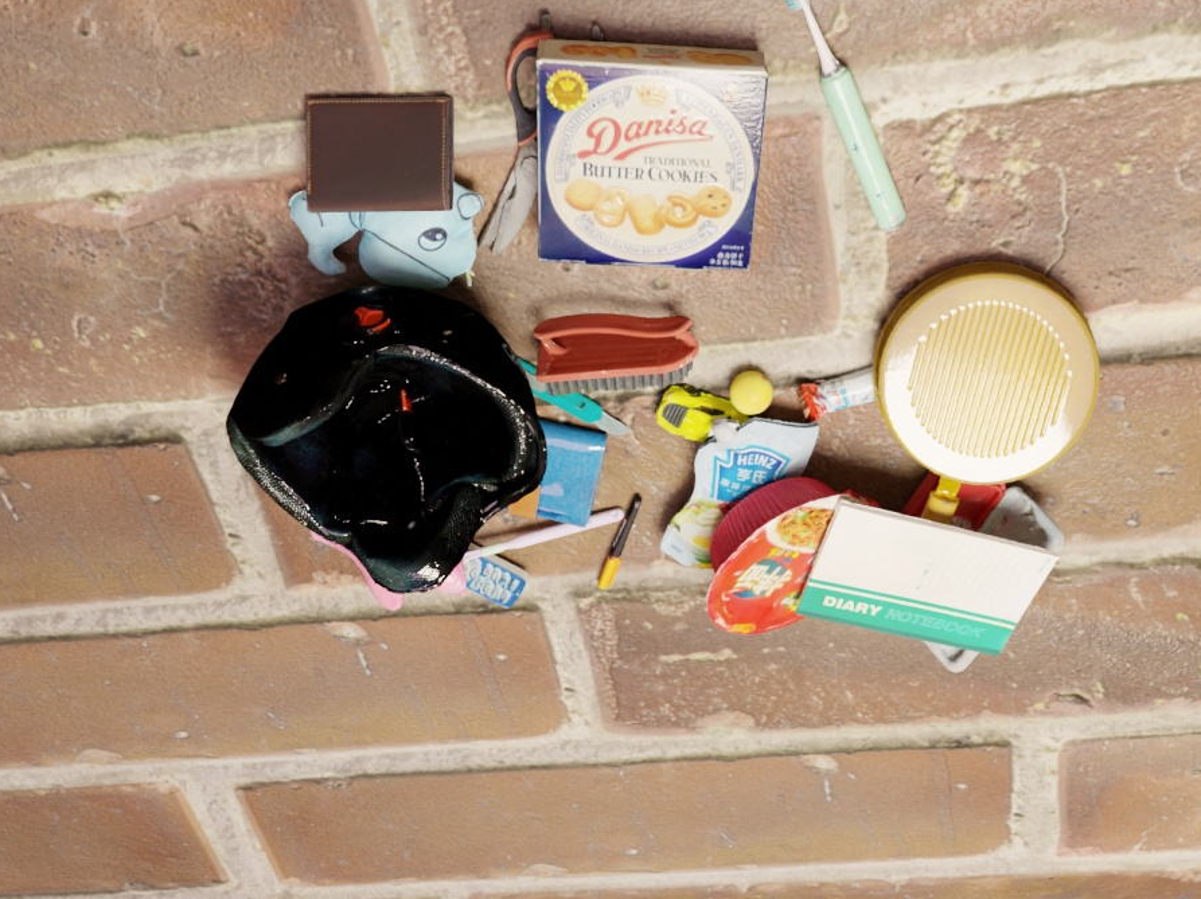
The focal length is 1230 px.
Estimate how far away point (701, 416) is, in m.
1.15
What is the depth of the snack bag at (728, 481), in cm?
119.0
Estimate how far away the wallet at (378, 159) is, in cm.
101.7
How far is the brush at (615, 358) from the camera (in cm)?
110.7
